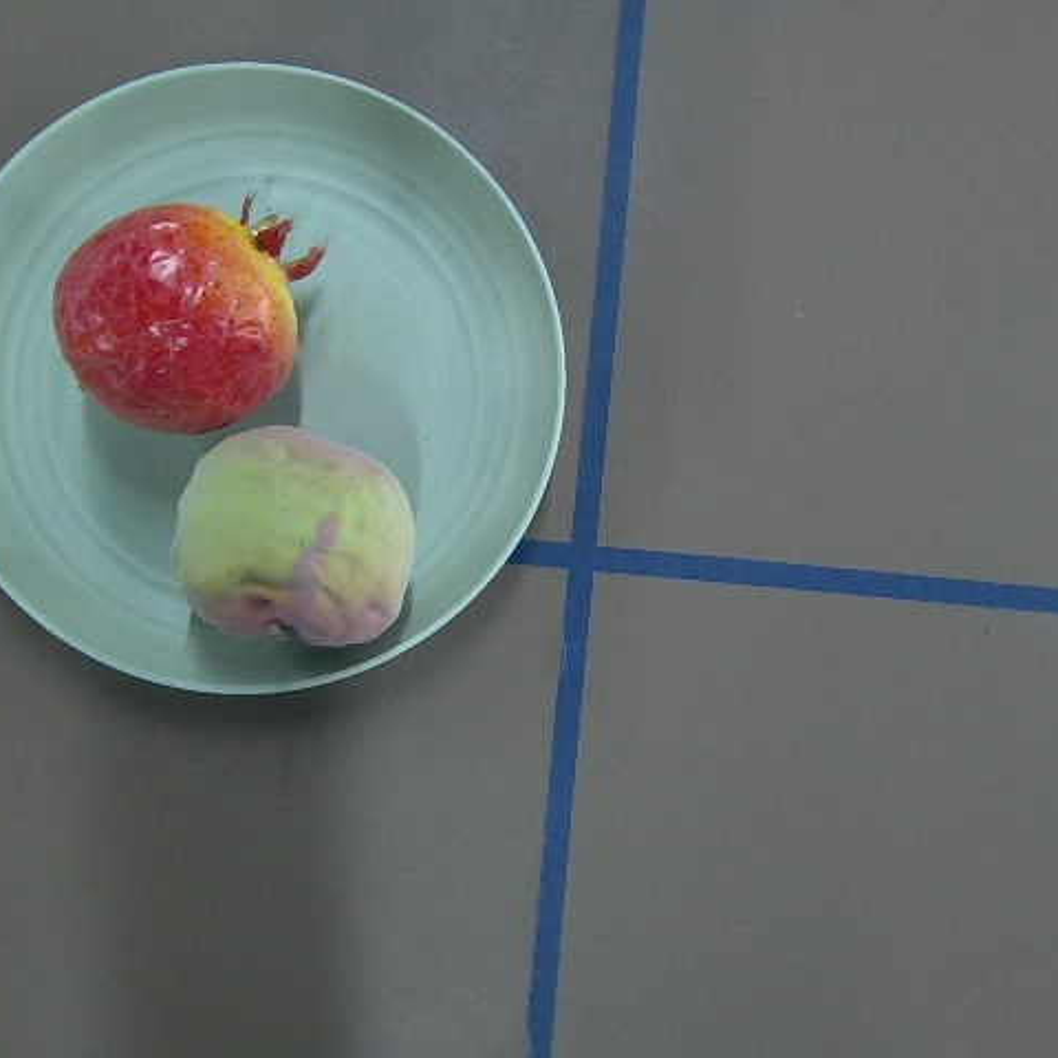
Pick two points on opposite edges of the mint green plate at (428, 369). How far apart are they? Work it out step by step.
Physical span ≈ 23.0 cm
Edges: (242, 65), (242, 693)
Span in the image = 693 − 65 = 628 px
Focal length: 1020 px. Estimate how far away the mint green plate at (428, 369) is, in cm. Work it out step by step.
Depth = focal length × physical span ÷ span in the image = 1020 × 23.0 ÷ 628 = 37.4 cm
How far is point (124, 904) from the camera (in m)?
0.38
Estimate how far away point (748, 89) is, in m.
0.41
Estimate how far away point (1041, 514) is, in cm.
40.6
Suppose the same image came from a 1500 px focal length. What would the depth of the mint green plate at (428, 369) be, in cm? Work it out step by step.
Depth = focal length × physical span ÷ span in the image = 1500 × 23.0 ÷ 628 = 54.9 cm
